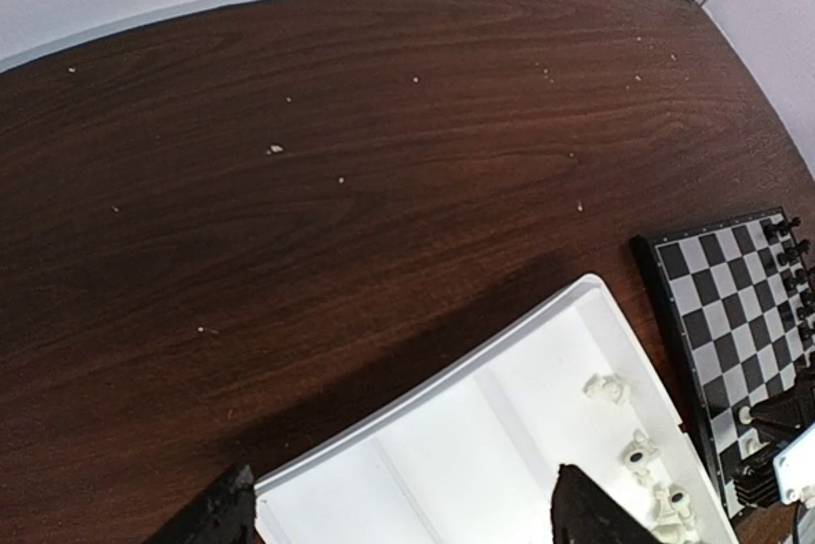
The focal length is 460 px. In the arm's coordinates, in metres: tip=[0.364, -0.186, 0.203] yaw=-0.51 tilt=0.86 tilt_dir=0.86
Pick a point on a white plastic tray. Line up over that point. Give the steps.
White plastic tray: at (441, 482)
Going straight down, the gripper lands at: (337, 458)
Error right in the picture ≈ 0.066 m
Error up in the picture ≈ -0.016 m
Picture right, in the arm's axes = (cos(yaw), sin(yaw)) = (cos(-0.51), sin(-0.51)) = (0.873, -0.488)
Picture up, in the arm's axes = (-sin(yaw), cos(yaw)) = (0.488, 0.873)
Move = error right × picture right + error up × picture up = 0.066 × (0.873, -0.488) + (-0.016) × (0.488, 0.873) = (0.050, -0.046) m
New position = tip + move = (0.364, -0.186) + (0.050, -0.046) = (0.414, -0.232) m
Length of the move = √(0.050² + (-0.046)²) = 0.068 m
Lined up already (within 0.02 m)? 0.068 ≥ 0.02, so no
